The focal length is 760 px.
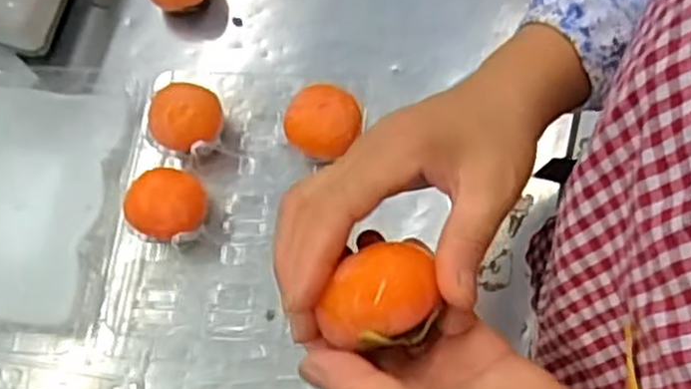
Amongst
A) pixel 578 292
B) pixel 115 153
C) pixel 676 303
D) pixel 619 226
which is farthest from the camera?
pixel 115 153

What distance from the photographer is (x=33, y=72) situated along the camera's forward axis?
2.107ft

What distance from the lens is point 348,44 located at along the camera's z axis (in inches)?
24.90

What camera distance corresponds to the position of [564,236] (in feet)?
1.03

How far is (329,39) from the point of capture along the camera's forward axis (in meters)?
0.64

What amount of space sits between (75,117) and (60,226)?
88 mm

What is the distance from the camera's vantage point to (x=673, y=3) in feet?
0.87

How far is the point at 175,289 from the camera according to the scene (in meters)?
0.57

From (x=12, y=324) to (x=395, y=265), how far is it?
373mm

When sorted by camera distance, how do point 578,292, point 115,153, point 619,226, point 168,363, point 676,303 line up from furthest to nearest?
point 115,153 → point 168,363 → point 578,292 → point 619,226 → point 676,303

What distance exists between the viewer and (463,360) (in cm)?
30.9

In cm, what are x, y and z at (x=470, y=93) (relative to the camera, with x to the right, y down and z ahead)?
(5.8, -4.7, 34.5)

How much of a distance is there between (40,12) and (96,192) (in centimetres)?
16.1

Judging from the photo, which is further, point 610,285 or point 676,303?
point 610,285

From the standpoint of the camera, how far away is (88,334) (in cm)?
56.4

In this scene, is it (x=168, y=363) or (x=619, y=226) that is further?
(x=168, y=363)

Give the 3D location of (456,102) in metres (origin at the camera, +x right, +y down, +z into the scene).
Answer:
(0.050, -0.041, 0.337)

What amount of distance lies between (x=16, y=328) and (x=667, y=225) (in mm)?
477

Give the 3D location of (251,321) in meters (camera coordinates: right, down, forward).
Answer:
(-0.065, 0.091, 0.547)

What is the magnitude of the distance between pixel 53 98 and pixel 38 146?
0.04m

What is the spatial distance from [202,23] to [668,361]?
522 millimetres

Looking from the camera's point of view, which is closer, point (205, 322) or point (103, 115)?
point (205, 322)

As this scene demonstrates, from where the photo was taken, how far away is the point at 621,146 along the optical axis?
0.28 m
